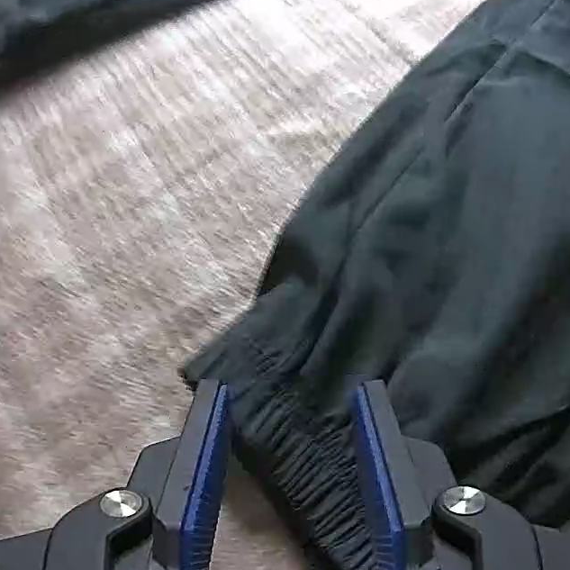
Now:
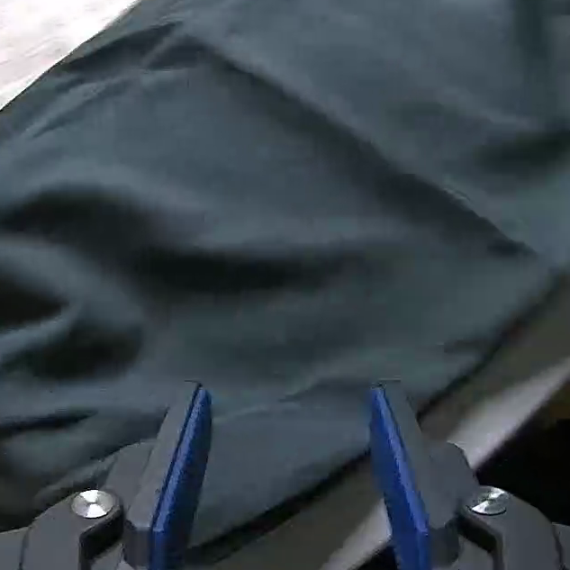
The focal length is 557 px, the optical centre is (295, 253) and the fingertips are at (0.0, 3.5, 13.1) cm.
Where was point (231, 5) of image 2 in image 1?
[538, 29]
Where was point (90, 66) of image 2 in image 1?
[455, 72]
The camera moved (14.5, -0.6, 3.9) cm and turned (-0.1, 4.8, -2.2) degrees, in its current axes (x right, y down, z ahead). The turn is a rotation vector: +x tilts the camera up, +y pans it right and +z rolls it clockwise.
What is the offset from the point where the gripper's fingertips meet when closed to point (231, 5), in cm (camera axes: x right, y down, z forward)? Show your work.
Same point in image 1: (538, 29)
Lens distortion: too large to triangulate
Estimated depth: about 23.2 cm
Right of the camera: about -2.9 cm
Down from the camera: about -11.1 cm
From the fingertips = (right, down, depth) - fingertips = (-2.9, -11.1, 23.2) - (0.0, 3.5, 13.1) = (-2.9, -14.6, 10.1) cm
Would the fingertips close on that exact spot? no
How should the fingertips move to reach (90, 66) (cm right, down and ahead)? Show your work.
Same point in image 1: (455, 72)
Lens distortion: too large to triangulate
Estimated depth: about 21.4 cm
Right of the camera: about -8.6 cm
Down from the camera: about -7.9 cm
From the fingertips = (right, down, depth) - fingertips = (-8.6, -7.9, 21.4) - (0.0, 3.5, 13.1) = (-8.6, -11.4, 8.3) cm
Would the fingertips close on that exact spot? no
